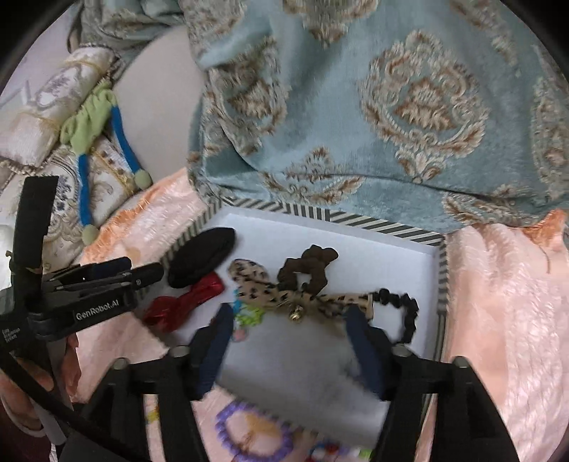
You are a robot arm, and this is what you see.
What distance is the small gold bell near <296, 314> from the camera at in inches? Maybe 8.2 in.
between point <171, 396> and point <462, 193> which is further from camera Point <462, 193> is farther.
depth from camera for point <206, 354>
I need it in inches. Maybe 3.0 in.
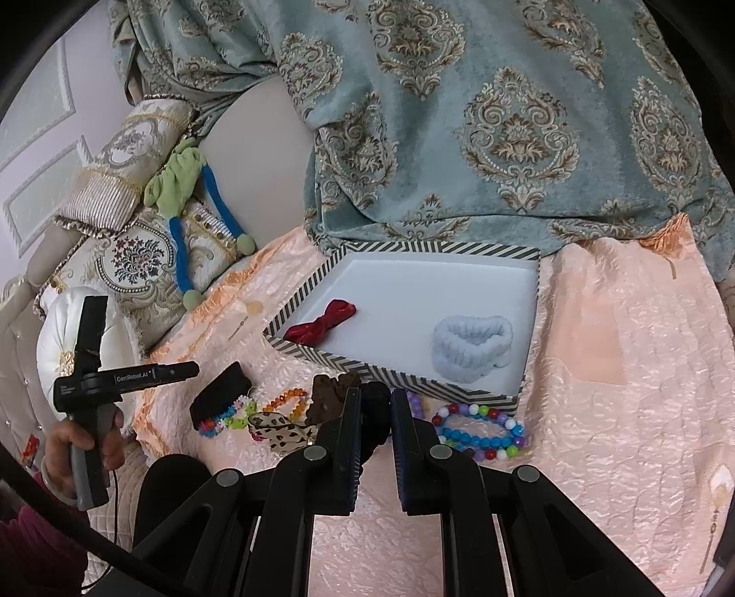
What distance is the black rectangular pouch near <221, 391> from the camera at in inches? Maybe 13.1 in.
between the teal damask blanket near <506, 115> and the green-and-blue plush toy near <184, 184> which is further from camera The green-and-blue plush toy is farther.
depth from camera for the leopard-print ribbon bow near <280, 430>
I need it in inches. Maybe 10.3 in.
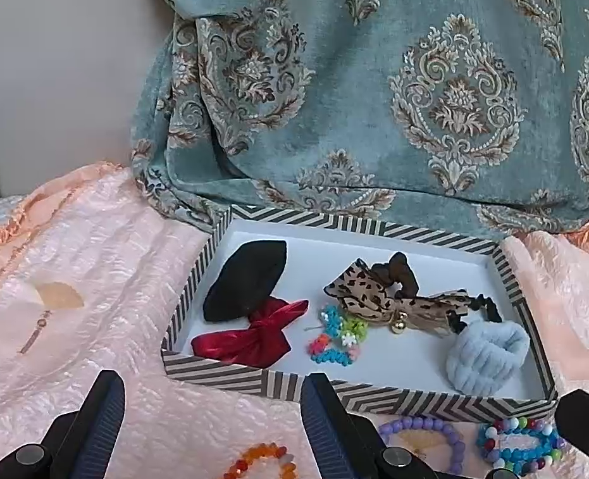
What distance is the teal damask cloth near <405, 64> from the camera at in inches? Maybe 19.7 in.
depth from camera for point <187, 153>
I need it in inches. Maybe 20.1 in.
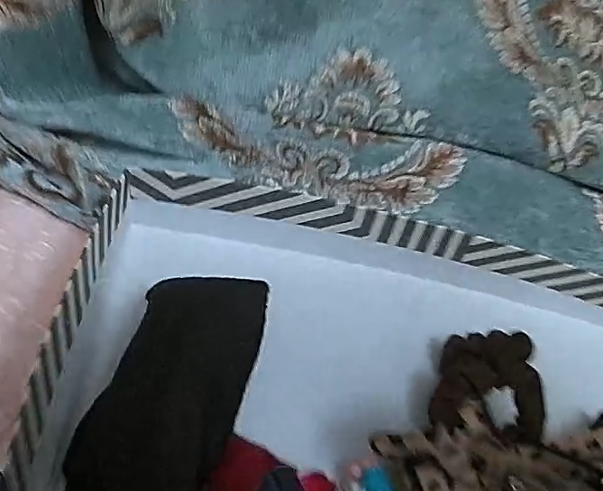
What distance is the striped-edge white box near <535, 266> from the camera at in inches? Maybe 11.8 in.
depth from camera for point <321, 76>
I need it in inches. Maybe 14.1 in.
